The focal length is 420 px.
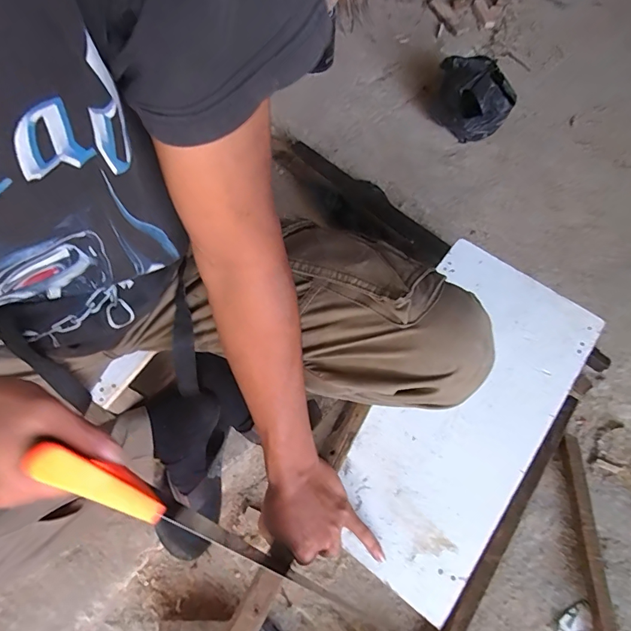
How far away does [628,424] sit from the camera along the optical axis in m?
0.756

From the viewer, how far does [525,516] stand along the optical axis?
2.331 ft

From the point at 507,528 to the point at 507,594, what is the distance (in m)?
0.101

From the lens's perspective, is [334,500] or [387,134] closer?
[334,500]

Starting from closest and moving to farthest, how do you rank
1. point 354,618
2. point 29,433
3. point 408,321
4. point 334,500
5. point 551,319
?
1. point 29,433
2. point 408,321
3. point 334,500
4. point 551,319
5. point 354,618

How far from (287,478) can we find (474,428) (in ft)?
0.794

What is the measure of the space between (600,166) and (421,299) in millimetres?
916

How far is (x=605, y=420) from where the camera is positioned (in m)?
0.770

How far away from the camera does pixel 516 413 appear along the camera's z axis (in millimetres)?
521

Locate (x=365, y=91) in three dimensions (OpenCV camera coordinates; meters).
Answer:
(0.129, -0.578, 1.084)

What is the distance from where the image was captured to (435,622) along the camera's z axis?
0.437 meters

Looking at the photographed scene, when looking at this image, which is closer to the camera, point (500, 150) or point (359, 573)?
point (359, 573)

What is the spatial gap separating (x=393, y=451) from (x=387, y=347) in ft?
0.670

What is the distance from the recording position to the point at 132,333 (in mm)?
480

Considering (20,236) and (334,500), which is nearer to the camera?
(20,236)

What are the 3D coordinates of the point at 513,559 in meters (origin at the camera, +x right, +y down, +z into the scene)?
(0.322, 0.397, 0.685)

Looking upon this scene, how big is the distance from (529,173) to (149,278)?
0.854 metres

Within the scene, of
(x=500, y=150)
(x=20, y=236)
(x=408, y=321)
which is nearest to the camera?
(x=20, y=236)

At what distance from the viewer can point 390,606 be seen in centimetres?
65.4

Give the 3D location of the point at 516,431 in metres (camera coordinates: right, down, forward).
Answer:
(0.245, 0.141, 0.511)

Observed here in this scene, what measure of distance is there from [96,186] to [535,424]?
52.2 centimetres

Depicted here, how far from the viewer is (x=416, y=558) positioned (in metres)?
0.459

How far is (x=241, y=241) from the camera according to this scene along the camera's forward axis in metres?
0.289
